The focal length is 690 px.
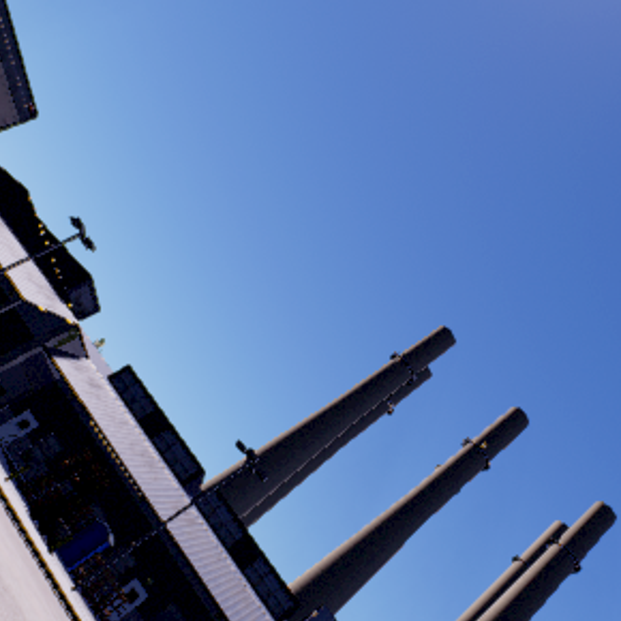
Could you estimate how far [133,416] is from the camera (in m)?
55.1

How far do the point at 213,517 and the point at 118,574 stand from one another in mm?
7848

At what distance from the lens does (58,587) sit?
2800cm

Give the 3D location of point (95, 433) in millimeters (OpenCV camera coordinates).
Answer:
(-15163, 8644, 51029)

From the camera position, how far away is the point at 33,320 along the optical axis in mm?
48031

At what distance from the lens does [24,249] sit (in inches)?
1968

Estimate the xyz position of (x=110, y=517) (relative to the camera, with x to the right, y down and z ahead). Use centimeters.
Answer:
(-1333, 1385, 4849)

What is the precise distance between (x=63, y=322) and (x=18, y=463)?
10287 millimetres

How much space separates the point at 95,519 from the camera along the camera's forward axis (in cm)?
4411

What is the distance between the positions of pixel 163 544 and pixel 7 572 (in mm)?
30396

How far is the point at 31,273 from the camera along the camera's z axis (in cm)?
4715

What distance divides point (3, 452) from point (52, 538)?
11.7 m

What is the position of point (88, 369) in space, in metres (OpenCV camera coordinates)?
(-15.88, 4.10, 51.66)

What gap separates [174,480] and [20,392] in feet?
41.5

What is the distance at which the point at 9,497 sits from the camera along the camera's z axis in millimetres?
30545

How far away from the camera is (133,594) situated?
46.5 m

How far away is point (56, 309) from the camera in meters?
46.3
